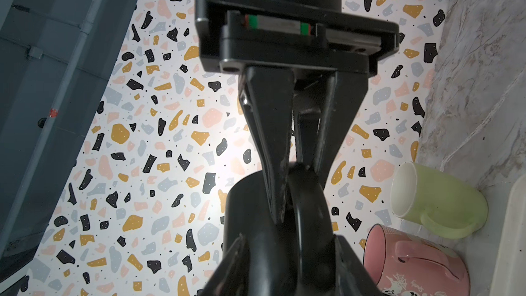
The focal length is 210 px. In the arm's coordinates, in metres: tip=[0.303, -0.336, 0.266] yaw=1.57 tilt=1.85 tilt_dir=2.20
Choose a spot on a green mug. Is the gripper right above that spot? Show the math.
Green mug: pixel (433, 200)
Going straight down, the gripper lands at: (289, 252)
Gap right in the image ≈ 0.118 m
Gap up in the image ≈ 0.179 m
Image right, in the arm's axes = (cos(yaw), sin(yaw)) = (cos(1.57), sin(1.57)) = (0.001, 1.000)
Image up, in the arm's axes = (-sin(yaw), cos(yaw)) = (-1.000, 0.001)
Move = gap right × image right + gap up × image up = 0.118 × (0.001, 1.000) + 0.179 × (-1.000, 0.001) = (-0.179, 0.118) m
Goal = tip + move = (0.303, -0.336) + (-0.179, 0.118) = (0.124, -0.218) m
Distance to move = √((-0.179)² + 0.118²) = 0.214 m
Lined up (within 0.02 m)? 0.214 ≥ 0.02, so no
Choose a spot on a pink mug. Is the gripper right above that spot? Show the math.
Pink mug: pixel (418, 272)
Going straight down, the gripper lands at: (289, 252)
Gap right in the image ≈ 0.038 m
Gap up in the image ≈ 0.223 m (as if seen from straight overhead; perspective puts the point's pixel below the landing spot)
Image right, in the arm's axes = (cos(yaw), sin(yaw)) = (cos(1.57), sin(1.57)) = (0.001, 1.000)
Image up, in the arm's axes = (-sin(yaw), cos(yaw)) = (-1.000, 0.001)
Move = gap right × image right + gap up × image up = 0.038 × (0.001, 1.000) + 0.223 × (-1.000, 0.001) = (-0.223, 0.038) m
Goal = tip + move = (0.303, -0.336) + (-0.223, 0.038) = (0.080, -0.298) m
Distance to move = √((-0.223)² + 0.038²) = 0.226 m
Lined up (within 0.02 m)? 0.226 ≥ 0.02, so no
